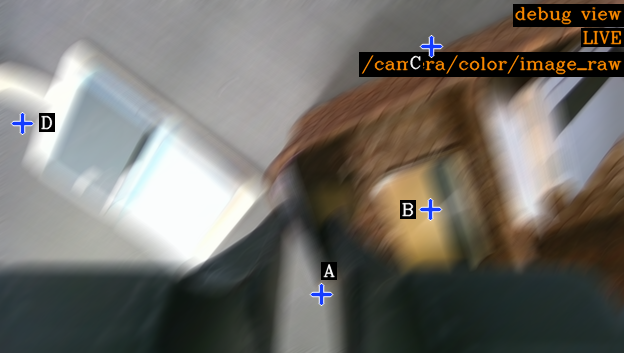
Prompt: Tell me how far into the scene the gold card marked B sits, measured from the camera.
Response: about 22 centimetres

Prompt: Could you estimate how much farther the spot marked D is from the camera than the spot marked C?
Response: about 5 centimetres

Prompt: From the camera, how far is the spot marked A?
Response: about 27 centimetres

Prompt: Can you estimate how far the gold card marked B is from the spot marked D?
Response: about 31 centimetres

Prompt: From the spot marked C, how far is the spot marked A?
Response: about 21 centimetres

